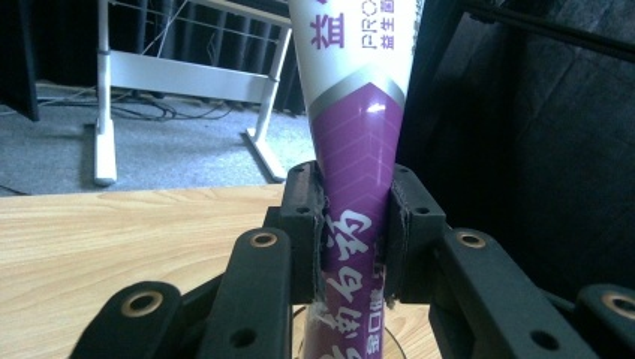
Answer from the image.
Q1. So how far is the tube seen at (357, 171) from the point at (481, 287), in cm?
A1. 4.0 centimeters

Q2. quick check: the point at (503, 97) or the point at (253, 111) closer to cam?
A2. the point at (503, 97)

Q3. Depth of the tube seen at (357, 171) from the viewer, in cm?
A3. 8.5 centimeters

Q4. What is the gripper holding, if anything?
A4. A purple and white tube

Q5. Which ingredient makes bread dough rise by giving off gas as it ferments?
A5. Yeast

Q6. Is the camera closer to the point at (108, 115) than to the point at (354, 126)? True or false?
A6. false

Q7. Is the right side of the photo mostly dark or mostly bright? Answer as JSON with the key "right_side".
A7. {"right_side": "dark"}

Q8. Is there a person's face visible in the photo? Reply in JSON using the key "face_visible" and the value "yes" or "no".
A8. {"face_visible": "no"}

